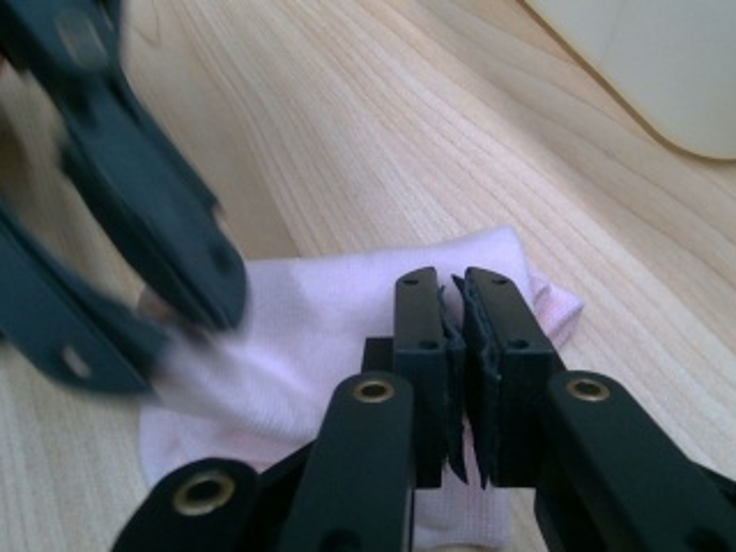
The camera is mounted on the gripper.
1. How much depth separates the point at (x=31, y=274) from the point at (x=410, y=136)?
10.0 cm
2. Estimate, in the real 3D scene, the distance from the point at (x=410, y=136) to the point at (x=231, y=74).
7.2 cm
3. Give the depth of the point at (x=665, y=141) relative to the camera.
16.3 cm
